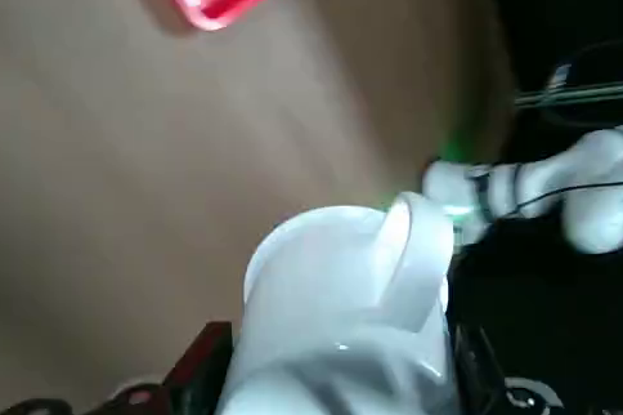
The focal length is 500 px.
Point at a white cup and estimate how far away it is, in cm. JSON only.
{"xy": [340, 391], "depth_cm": 12.0}
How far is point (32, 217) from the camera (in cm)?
46.1
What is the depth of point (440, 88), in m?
1.22
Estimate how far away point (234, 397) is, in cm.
12.0
